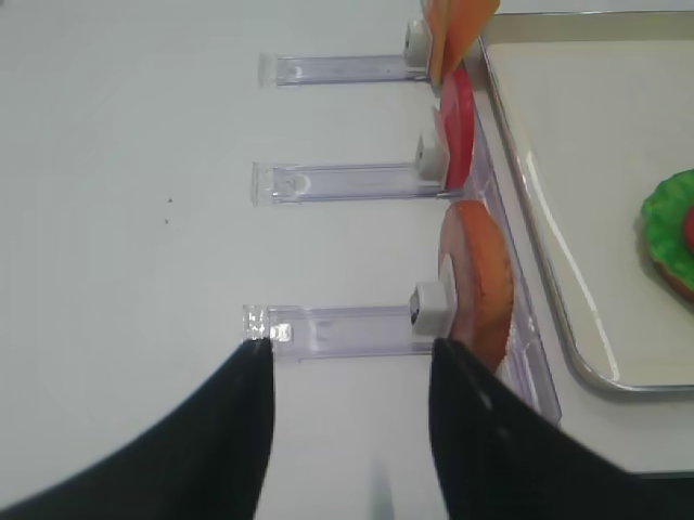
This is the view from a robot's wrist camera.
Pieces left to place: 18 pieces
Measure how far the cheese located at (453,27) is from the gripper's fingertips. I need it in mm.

387mm.

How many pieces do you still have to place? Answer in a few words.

18 pieces

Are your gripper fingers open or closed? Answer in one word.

Open

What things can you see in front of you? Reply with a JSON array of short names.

["cream tray", "lettuce", "orange slice-shaped piece", "red slice-shaped piece", "brown-orange rounded piece", "clear plastic rack", "black gripper fingers"]

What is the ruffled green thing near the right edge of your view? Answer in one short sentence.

It is a piece of toy lettuce.

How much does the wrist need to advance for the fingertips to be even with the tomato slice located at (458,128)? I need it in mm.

246mm.

